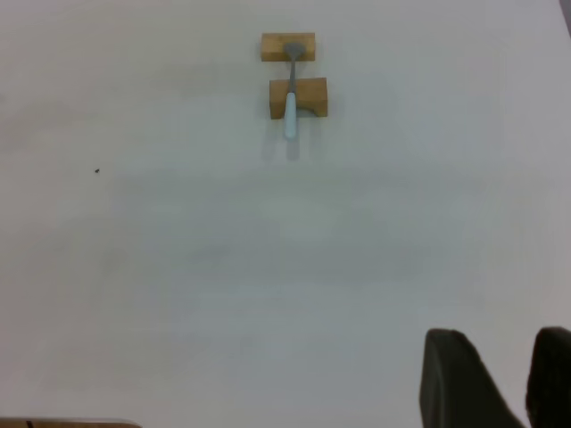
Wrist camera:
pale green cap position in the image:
Can't see any pale green cap
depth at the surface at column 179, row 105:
595 mm
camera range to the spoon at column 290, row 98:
539 mm
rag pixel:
Not in the image
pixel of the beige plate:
Not in the image
